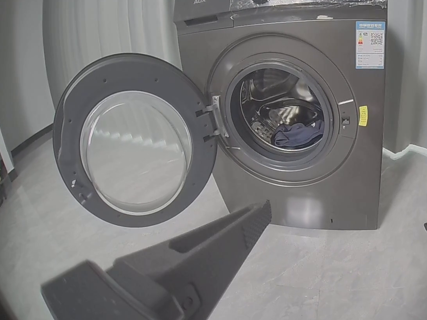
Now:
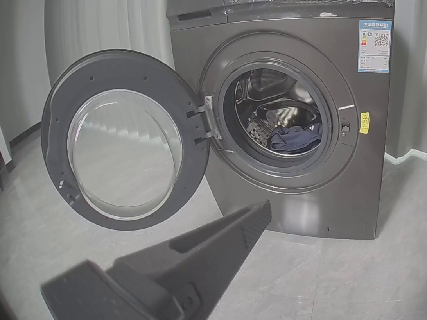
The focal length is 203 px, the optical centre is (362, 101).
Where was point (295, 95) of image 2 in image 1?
[296, 94]
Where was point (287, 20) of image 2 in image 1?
[289, 23]
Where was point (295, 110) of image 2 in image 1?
[296, 109]
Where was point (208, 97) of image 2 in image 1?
[215, 97]
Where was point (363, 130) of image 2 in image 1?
[362, 123]
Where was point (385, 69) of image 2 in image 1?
[381, 66]
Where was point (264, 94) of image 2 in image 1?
[266, 94]
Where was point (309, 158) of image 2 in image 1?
[311, 152]
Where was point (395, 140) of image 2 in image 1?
[394, 133]
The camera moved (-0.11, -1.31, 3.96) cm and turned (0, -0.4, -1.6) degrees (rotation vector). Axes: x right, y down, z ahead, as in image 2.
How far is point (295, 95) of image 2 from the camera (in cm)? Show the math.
Same point in image 1: (296, 94)
Lens distortion: small
Corrected for the turn = (296, 94) rotated by (0, 0.4, 1.6) degrees = (298, 92)
Disparity in x = 298 - 295 = 3 px, too small to triangulate
Depth: about 75.9 cm
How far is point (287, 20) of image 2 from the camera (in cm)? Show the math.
Same point in image 1: (289, 23)
Lens distortion: too large to triangulate
Depth: about 40.1 cm
